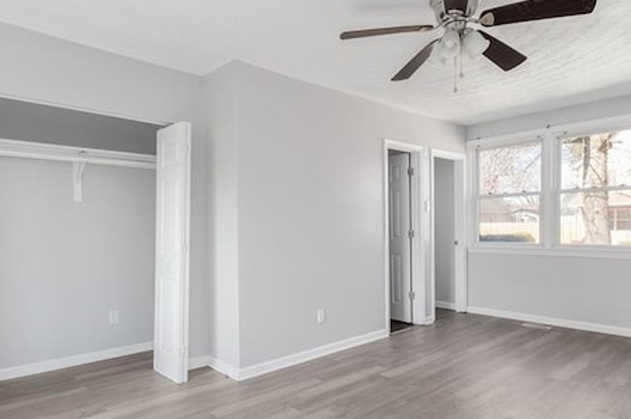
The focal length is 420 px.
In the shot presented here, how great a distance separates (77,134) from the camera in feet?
12.4

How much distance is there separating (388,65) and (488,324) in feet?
11.4

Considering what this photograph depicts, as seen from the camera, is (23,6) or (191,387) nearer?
(23,6)

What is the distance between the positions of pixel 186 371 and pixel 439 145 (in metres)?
4.12

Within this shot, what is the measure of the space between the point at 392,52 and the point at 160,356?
3.23 m

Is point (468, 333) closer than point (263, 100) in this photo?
No

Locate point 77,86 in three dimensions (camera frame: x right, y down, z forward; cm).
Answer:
(-178, -92, 315)

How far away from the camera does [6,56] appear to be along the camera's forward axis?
2.86m

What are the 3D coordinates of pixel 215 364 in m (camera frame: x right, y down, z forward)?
(-0.90, 1.40, 3.72)

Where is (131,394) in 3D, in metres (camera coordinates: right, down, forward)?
(-1.41, 1.42, 3.16)

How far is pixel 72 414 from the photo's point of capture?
2822 mm

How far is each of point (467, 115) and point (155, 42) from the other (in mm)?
3917

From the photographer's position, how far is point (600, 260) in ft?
15.9

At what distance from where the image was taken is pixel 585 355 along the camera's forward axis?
4.02m

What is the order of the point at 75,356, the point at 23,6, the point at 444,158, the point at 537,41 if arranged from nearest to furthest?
the point at 23,6 < the point at 537,41 < the point at 75,356 < the point at 444,158

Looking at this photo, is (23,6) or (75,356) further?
(75,356)

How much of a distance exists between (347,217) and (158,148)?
6.46 feet

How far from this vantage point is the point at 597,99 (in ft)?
15.8

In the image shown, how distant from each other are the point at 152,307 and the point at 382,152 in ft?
9.93

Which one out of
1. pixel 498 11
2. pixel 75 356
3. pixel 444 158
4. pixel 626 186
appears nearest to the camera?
pixel 498 11

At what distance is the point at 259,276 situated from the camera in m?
3.61

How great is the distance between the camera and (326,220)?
13.8 feet

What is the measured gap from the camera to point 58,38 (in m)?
3.08
